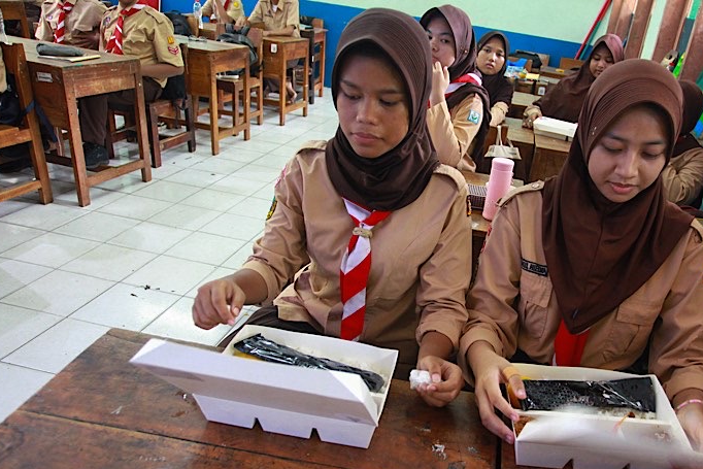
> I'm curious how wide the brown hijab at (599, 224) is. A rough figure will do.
1ft
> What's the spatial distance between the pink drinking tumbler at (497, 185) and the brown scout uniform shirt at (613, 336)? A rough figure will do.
2ft
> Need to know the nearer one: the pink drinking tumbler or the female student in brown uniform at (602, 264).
the female student in brown uniform
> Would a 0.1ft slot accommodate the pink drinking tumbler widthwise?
no
